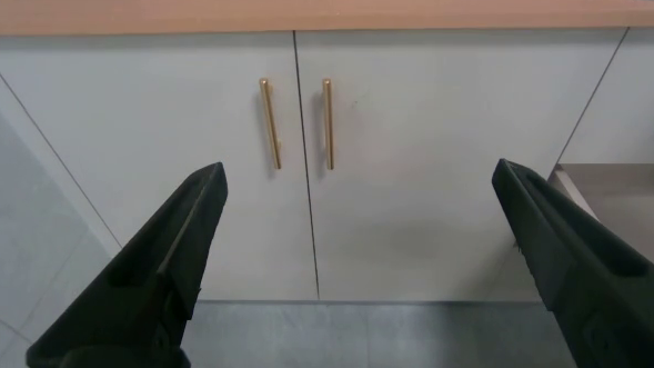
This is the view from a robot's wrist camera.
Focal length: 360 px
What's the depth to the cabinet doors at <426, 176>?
The depth is 60.4 cm.
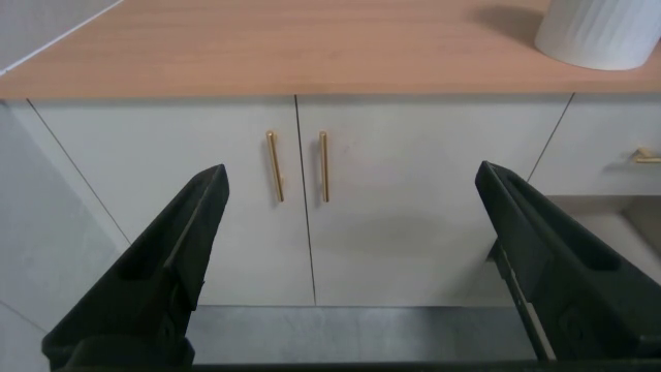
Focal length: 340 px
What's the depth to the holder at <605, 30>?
The depth is 45.0 cm.
